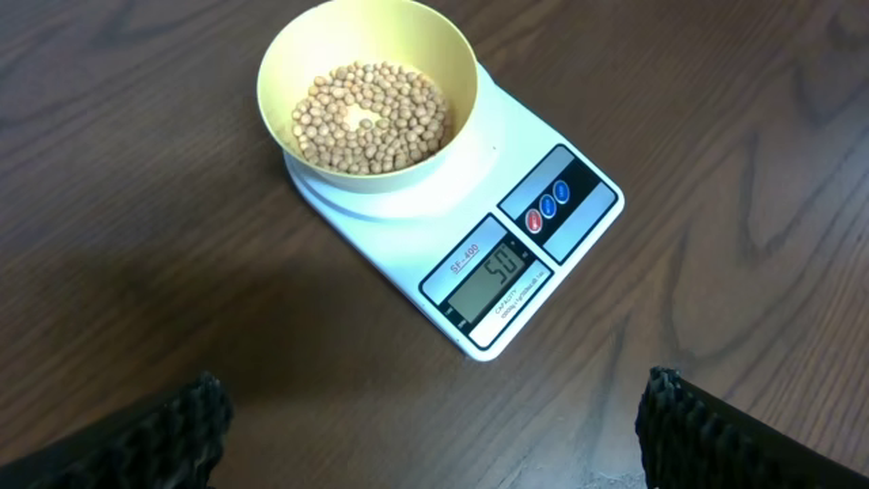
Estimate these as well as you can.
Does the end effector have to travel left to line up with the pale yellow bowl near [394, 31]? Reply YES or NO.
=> YES.
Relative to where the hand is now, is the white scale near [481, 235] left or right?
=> right
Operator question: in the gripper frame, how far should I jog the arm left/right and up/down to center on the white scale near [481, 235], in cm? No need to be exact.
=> 3 right / 4 down
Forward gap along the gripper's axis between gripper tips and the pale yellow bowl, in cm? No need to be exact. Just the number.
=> 24
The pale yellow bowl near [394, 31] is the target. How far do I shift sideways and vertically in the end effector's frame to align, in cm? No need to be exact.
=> 3 left / 7 up
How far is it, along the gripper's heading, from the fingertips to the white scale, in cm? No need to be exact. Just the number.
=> 18
